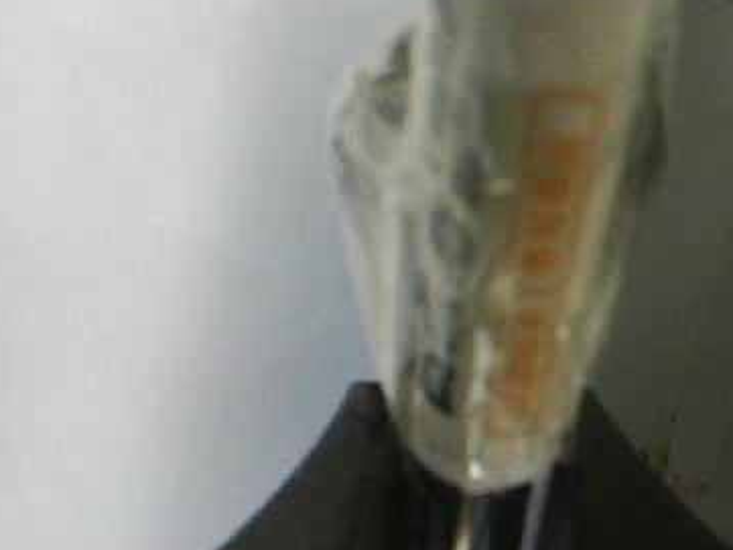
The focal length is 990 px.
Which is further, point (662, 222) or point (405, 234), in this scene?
point (662, 222)

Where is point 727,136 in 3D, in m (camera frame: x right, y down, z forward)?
(0.373, -0.142, 0.993)

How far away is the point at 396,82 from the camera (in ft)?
0.296

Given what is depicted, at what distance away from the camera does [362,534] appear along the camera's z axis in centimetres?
8.9

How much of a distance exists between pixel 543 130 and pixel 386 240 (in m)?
0.020

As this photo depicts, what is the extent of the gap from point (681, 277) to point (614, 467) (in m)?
0.970

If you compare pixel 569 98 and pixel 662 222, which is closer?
pixel 569 98

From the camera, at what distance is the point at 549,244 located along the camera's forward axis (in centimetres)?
8.8

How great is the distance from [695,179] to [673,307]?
5.39 inches

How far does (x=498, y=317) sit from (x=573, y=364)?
0.057ft

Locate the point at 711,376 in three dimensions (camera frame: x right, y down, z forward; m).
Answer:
(0.361, 0.107, 1.019)

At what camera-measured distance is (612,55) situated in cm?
8.7

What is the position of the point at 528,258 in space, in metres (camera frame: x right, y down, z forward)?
(0.015, -0.001, 0.089)

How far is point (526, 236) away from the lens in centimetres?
8.7

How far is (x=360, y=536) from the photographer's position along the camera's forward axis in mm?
88

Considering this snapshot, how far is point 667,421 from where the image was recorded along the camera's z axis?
3.408 ft

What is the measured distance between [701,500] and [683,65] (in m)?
0.457

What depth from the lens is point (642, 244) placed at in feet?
3.386

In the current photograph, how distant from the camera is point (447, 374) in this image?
96mm

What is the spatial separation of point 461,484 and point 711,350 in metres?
0.981

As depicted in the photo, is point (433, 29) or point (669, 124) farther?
point (669, 124)
